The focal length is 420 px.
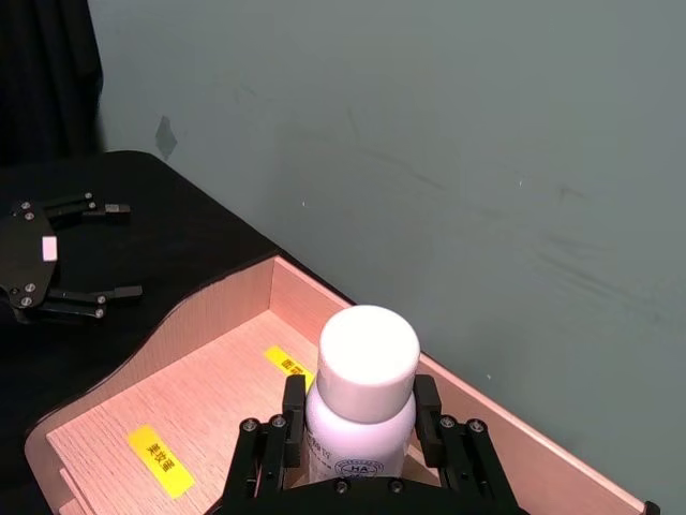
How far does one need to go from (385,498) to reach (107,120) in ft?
3.129

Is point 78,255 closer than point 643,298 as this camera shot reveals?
No

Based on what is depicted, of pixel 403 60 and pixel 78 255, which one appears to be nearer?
pixel 403 60

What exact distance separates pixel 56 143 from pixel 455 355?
2.699ft

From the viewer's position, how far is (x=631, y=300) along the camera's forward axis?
322 mm

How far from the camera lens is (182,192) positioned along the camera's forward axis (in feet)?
2.187

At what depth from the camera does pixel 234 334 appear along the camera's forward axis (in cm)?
32.8

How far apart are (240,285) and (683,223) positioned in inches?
12.32

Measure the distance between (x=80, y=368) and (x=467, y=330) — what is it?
36.9 centimetres

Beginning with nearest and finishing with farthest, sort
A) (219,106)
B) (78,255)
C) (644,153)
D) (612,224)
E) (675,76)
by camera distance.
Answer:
(675,76) → (644,153) → (612,224) → (78,255) → (219,106)

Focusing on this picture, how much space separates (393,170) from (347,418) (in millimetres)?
329

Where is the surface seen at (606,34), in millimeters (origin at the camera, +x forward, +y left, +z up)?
(278, -177, 148)

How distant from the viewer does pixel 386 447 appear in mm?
140

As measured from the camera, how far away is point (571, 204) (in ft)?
1.078

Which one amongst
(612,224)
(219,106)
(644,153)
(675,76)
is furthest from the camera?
(219,106)

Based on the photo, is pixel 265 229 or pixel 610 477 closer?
pixel 610 477

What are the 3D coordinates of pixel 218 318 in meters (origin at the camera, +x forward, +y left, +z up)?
(0.310, 0.090, -0.044)

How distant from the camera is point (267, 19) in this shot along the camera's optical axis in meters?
0.474

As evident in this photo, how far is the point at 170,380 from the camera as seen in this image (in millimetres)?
283

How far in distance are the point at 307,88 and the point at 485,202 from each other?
0.236 meters

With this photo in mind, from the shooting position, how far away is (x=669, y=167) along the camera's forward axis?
28.0 centimetres

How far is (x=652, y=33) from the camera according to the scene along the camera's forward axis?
0.863ft

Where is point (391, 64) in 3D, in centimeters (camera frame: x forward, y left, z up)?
(39.2, -4.8, 18.0)
